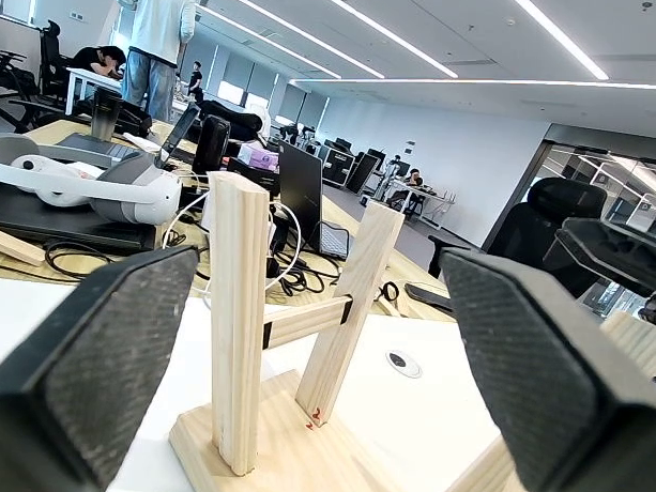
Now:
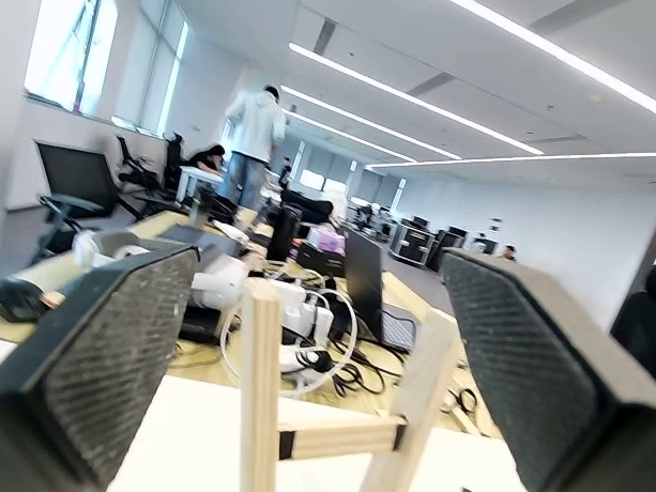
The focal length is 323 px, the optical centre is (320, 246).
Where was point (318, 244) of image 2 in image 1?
[249, 160]
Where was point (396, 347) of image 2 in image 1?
[331, 254]
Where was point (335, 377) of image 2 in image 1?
[282, 280]
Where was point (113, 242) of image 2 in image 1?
[6, 148]
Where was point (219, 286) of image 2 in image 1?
[153, 198]
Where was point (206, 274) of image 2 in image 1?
[136, 185]
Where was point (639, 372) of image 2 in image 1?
on the gripper
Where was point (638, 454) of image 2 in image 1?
on the gripper
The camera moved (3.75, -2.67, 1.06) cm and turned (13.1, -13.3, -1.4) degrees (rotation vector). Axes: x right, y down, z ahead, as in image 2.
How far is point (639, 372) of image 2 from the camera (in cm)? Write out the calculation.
Match in image 1: it moves with the camera, so can't triangulate
Estimated depth ≈ 4.7 cm
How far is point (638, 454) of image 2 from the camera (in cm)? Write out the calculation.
Match in image 1: it moves with the camera, so can't triangulate
Estimated depth ≈ 4.4 cm
